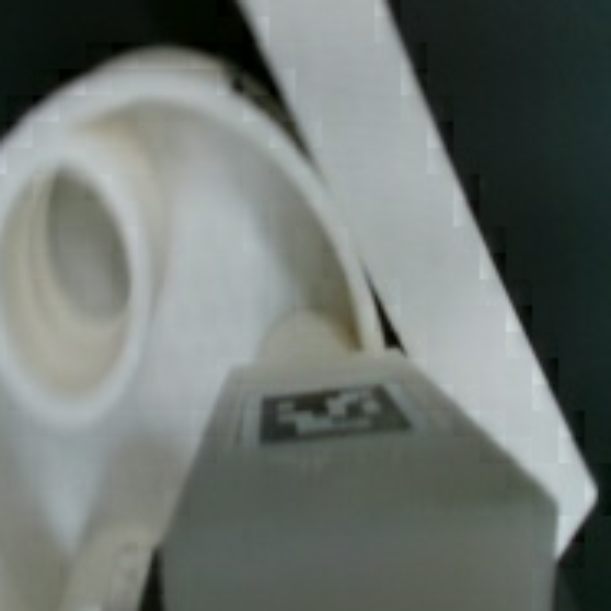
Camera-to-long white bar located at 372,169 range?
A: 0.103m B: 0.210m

A

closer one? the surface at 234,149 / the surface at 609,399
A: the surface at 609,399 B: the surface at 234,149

B

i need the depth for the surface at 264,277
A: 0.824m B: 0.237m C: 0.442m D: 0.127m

D

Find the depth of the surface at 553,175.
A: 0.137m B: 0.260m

A

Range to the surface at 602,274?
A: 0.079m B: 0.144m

B

